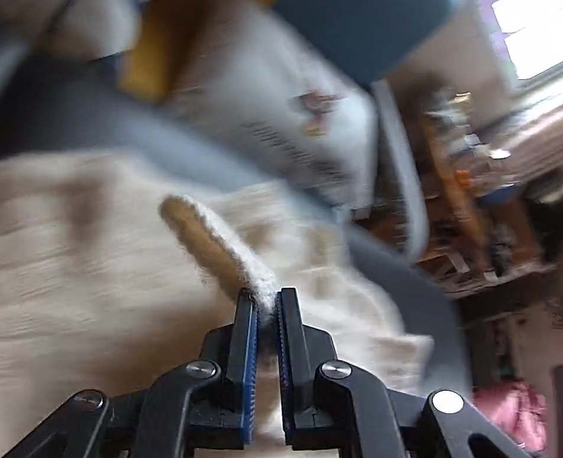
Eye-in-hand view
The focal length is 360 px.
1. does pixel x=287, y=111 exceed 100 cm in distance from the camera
no
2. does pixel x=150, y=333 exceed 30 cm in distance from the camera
no
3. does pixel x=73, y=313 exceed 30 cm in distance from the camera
no
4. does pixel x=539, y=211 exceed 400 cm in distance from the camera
no
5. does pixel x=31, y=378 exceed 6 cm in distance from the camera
yes
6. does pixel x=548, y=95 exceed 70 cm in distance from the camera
yes
